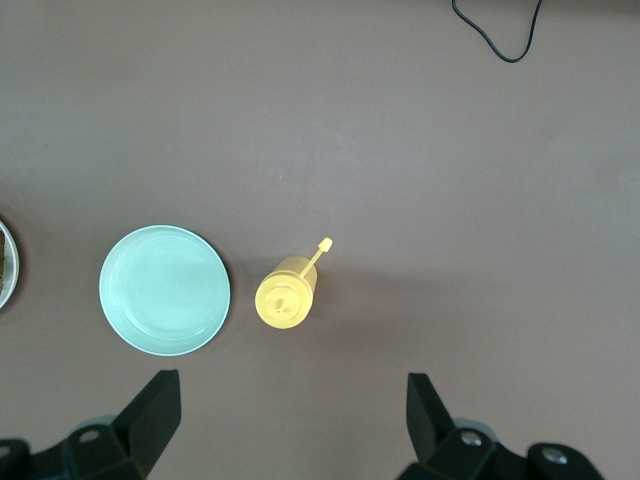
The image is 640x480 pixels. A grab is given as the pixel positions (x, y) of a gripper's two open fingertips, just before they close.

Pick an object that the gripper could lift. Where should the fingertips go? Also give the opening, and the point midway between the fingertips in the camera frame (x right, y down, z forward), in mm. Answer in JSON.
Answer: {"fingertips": [[252, 279], [322, 291]], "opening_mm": 82, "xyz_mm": [-40, 50, 446]}

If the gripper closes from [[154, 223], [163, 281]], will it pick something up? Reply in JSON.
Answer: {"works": true}

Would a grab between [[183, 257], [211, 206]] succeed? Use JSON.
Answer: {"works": false, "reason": "slips"}

